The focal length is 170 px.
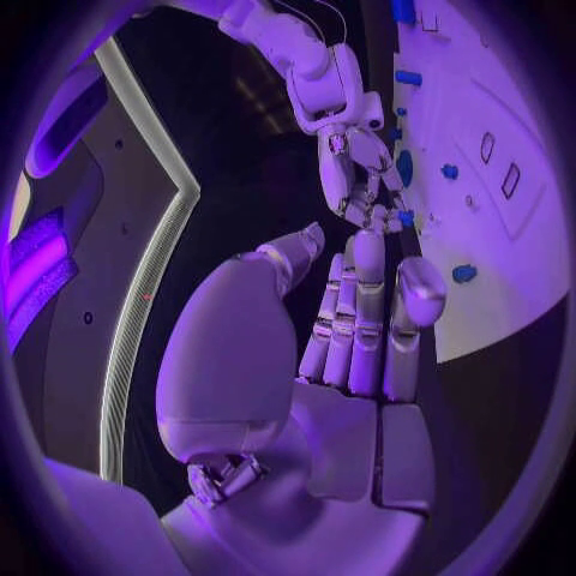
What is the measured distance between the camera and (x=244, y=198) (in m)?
1.143

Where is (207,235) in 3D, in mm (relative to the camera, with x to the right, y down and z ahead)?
(-645, -328, 1134)

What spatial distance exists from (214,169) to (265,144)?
0.631 meters

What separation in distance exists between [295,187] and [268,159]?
1.556 feet

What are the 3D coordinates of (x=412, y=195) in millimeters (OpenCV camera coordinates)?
(254, -158, 262)

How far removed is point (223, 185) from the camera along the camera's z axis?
1.315 m

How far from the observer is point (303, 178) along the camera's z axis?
1023 mm

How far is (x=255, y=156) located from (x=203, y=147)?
569mm

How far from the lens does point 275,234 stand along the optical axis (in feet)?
3.041

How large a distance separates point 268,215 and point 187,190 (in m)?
0.977

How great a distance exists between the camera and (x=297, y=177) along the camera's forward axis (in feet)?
3.423

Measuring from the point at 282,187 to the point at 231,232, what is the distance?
435mm

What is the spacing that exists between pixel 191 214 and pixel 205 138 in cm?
62.1

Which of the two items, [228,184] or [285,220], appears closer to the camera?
[285,220]

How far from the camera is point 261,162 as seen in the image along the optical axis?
1.242 m

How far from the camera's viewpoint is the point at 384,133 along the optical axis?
350 mm

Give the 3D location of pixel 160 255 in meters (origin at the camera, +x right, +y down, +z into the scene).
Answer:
(-1.072, -0.223, 1.073)

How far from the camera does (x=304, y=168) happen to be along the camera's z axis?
1.053 m

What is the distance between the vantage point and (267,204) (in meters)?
1.041
